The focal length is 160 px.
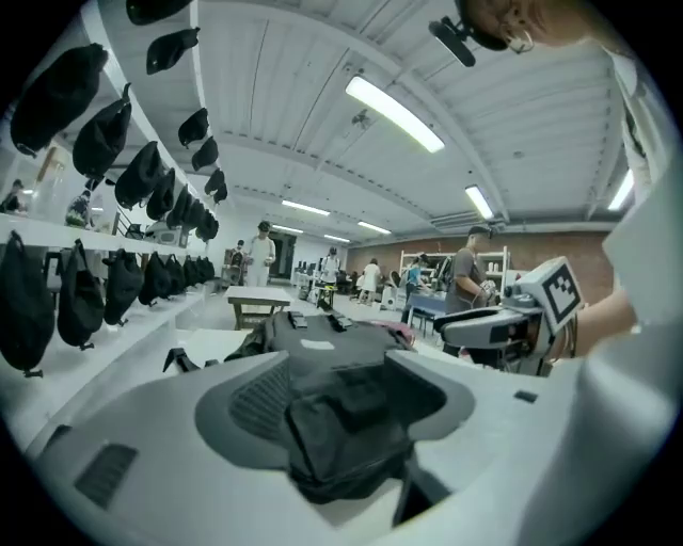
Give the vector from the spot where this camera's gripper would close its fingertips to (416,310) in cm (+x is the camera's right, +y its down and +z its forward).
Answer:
(148.0, 69.0, 278.4)

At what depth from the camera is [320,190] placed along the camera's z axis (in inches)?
138.86

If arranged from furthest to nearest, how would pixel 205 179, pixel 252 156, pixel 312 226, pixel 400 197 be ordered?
pixel 312 226
pixel 400 197
pixel 252 156
pixel 205 179

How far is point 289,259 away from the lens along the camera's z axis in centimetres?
588.0

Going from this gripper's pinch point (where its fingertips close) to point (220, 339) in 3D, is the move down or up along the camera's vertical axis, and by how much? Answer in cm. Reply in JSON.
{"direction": "down", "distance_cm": 16.5}

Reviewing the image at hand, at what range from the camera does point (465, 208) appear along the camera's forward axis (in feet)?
10.183

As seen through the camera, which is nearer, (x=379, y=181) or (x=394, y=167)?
(x=394, y=167)

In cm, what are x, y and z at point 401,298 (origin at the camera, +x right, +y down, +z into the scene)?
(192.0, 79.2, 476.2)

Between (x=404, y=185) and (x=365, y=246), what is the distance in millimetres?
2946

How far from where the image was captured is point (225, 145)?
1.793m

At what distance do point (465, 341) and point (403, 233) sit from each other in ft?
16.801

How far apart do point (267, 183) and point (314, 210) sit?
1.311 m

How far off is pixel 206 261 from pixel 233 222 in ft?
12.354

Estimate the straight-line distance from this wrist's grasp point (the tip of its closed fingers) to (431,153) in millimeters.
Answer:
2820

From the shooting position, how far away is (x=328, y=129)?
5.753ft

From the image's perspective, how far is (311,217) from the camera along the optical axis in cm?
509.5

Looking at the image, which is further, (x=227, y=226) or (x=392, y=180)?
(x=227, y=226)

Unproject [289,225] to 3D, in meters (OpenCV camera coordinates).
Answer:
(-1.763, -1.663, 5.405)

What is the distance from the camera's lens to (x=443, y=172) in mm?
2163

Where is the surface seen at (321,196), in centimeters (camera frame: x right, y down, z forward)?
(-45.7, -192.9, 383.9)

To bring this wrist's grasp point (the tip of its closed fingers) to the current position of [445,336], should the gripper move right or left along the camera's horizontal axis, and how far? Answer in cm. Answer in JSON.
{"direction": "right", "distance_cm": 11.9}

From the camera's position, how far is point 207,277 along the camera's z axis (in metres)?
1.260

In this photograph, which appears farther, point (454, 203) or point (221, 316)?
point (454, 203)

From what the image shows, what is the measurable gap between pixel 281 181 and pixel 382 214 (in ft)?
9.361

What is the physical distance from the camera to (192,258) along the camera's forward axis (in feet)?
3.507

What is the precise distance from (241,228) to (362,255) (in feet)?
13.341

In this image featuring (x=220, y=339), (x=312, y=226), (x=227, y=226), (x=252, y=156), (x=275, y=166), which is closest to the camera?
(x=220, y=339)
